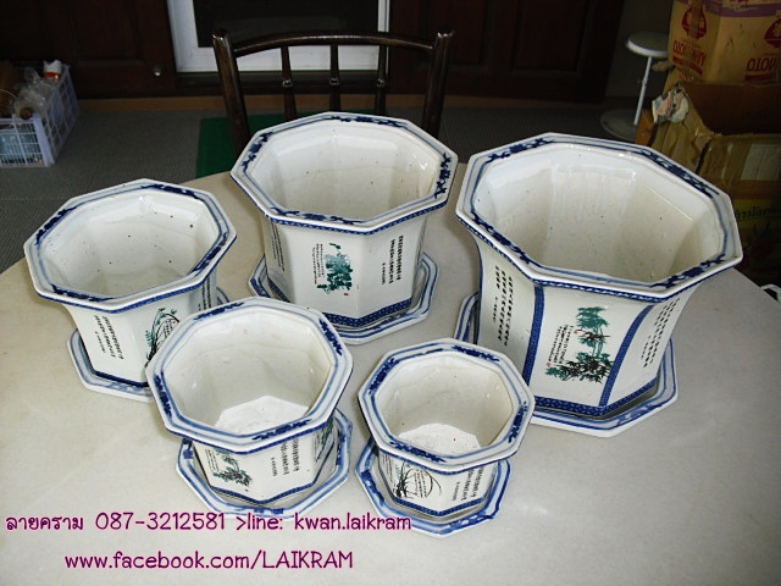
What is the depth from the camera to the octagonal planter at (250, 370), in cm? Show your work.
Edges: (249, 297), (249, 507)
Physical size parallel to the image plane ≈ 21.6 cm
Size in the image = 507 - 297 = 210 px
Focal length ≈ 810 px
Depth = focal length * physical size / size in the image = 810 * 21.6 / 210 = 83.3 cm
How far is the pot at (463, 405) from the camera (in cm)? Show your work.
Edges: (446, 338), (446, 517)
Physical size parallel to the image plane ≈ 18.9 cm
Size in the image = 517 - 338 = 179 px
Depth = focal length * physical size / size in the image = 810 * 18.9 / 179 = 85.5 cm
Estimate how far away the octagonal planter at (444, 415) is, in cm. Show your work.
Edges: (445, 337), (445, 526)
Physical size parallel to the image plane ≈ 19.9 cm
Size in the image = 526 - 337 = 189 px
Depth = focal length * physical size / size in the image = 810 * 19.9 / 189 = 85.3 cm
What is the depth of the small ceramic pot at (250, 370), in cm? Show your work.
Edges: (249, 297), (249, 507)
Physical size parallel to the image plane ≈ 21.6 cm
Size in the image = 507 - 297 = 210 px
Depth = focal length * physical size / size in the image = 810 * 21.6 / 210 = 83.3 cm
